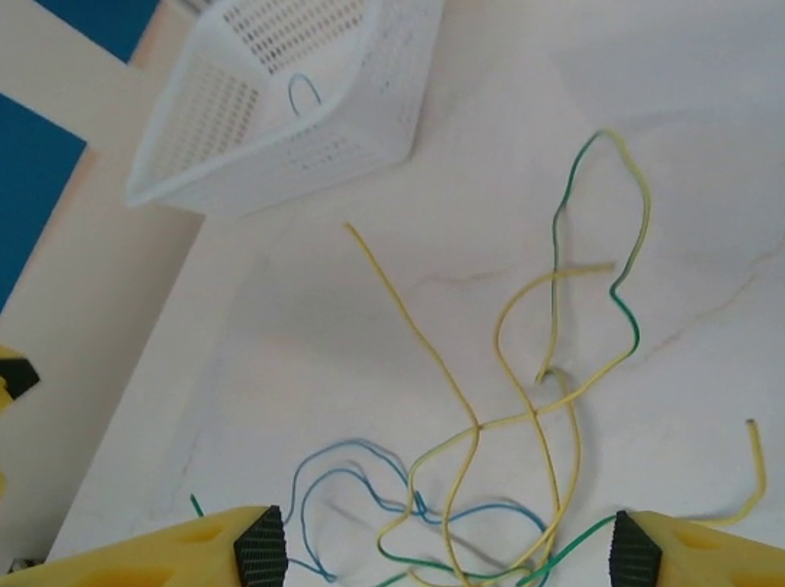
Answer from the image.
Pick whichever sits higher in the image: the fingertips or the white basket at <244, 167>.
the white basket at <244, 167>

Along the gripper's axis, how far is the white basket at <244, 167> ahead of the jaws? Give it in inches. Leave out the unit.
16

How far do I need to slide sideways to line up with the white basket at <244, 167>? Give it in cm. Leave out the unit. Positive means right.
-17

